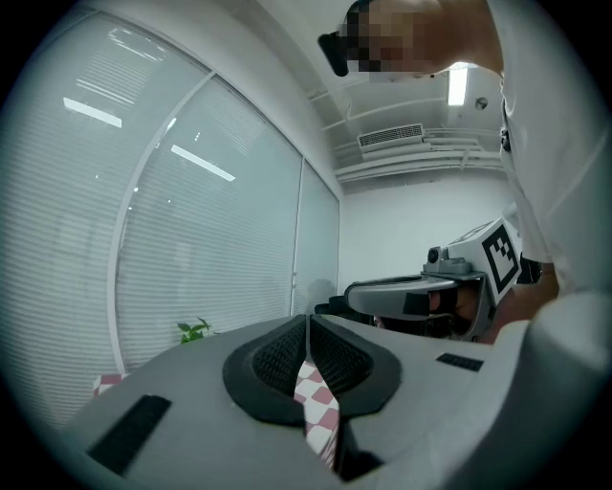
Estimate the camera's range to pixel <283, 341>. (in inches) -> About 3.0 inches.
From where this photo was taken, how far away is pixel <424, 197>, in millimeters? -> 1785 millimeters from the camera.
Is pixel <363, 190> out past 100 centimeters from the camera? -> yes
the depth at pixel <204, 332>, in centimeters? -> About 49.4 centimeters.
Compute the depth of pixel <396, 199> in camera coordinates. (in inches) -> Roughly 78.2 inches.
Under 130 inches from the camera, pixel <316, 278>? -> yes
